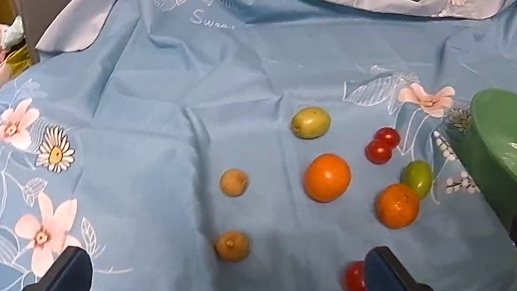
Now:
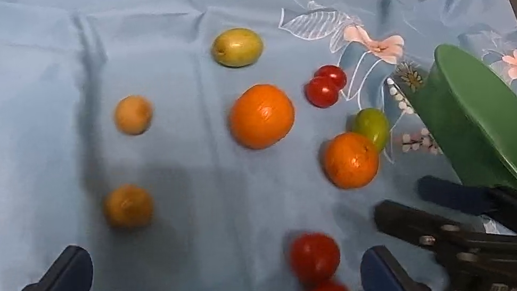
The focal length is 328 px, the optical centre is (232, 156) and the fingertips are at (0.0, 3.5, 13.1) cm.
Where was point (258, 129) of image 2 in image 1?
[322, 188]
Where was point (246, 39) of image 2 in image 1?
[316, 116]
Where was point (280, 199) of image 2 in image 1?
[342, 237]
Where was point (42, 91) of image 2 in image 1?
[165, 168]
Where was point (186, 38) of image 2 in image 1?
[270, 118]
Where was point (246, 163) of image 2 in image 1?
[317, 213]
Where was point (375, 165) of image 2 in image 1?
[416, 208]
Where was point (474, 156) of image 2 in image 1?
[504, 189]
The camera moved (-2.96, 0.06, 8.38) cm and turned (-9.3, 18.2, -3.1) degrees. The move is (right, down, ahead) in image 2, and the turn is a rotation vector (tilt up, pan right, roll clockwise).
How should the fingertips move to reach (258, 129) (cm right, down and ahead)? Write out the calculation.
Match in image 1: (322, 188)
Lens distortion: too large to triangulate
Depth by eye ≈ 21.7 cm
Right of the camera = (x − centre x) × depth ÷ focal length = (258 − 232) × 21.7 ÷ 328 = 1.7 cm
Down from the camera = (y − centre y) × depth ÷ focal length = (129 − 156) × 21.7 ÷ 328 = -1.8 cm
Offset = (right, down, depth) − fingertips = (1.7, -1.8, 21.7) − (0.0, 3.5, 13.1) = (1.7, -5.3, 8.6) cm
Is that point where the fingertips would close? no
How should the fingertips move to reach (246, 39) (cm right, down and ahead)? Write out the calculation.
Match in image 1: (316, 116)
Lens distortion: too large to triangulate
Depth by eye ≈ 27.2 cm
Right of the camera ≈ 1.2 cm
Down from the camera ≈ -10.2 cm
Offset = (right, down, depth) − fingertips = (1.2, -10.2, 27.2) − (0.0, 3.5, 13.1) = (1.2, -13.7, 14.1) cm
Is that point where the fingertips would close? no
